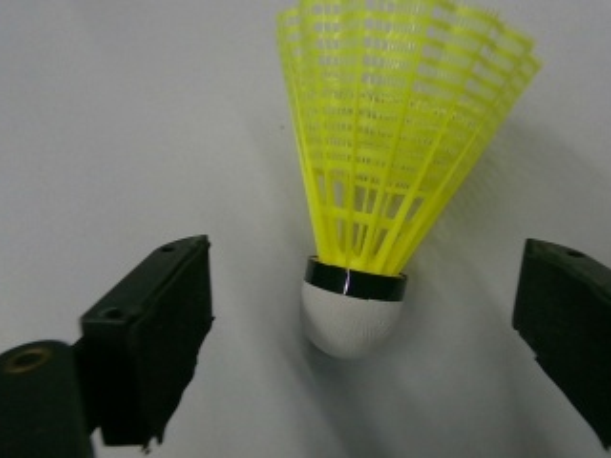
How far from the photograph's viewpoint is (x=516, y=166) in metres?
0.121

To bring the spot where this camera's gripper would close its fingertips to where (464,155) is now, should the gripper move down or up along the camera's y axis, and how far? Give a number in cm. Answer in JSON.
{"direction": "up", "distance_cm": 2.6}

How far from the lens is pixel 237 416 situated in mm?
120

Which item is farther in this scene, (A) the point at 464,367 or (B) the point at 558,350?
(A) the point at 464,367

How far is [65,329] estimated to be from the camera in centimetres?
14.1

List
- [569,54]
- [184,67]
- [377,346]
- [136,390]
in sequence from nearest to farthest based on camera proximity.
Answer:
[136,390] < [377,346] < [569,54] < [184,67]

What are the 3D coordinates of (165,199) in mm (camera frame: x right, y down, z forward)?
(-49, -10, 146)

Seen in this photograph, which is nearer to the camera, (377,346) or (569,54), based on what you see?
(377,346)

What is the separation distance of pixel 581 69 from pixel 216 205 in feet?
0.406

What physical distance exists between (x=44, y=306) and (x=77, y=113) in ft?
0.247

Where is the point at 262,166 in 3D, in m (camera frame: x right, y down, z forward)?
(-0.014, -0.021, 0.141)

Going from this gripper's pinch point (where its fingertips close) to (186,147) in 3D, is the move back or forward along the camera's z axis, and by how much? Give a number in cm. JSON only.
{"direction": "forward", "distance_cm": 3.8}

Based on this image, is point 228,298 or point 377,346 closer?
point 377,346

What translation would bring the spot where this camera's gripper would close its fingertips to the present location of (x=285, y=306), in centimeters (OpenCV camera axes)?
(-1.9, 1.5, 1.4)

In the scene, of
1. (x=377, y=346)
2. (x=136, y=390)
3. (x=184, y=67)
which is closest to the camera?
(x=136, y=390)

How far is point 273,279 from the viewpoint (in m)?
0.129

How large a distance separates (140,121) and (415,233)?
0.114m

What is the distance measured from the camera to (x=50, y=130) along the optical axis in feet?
0.547

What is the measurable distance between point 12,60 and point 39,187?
0.220ft

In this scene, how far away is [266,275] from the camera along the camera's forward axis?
13.0cm

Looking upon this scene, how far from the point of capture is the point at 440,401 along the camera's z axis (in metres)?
0.109

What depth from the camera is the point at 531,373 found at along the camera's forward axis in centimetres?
10.5

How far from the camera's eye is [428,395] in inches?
4.32

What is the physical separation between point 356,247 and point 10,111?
0.162 metres

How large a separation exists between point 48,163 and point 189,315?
0.118 meters

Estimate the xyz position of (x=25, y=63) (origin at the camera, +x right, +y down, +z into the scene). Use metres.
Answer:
(-0.120, -0.071, 0.181)

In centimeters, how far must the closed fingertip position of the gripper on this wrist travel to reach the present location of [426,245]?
2.5
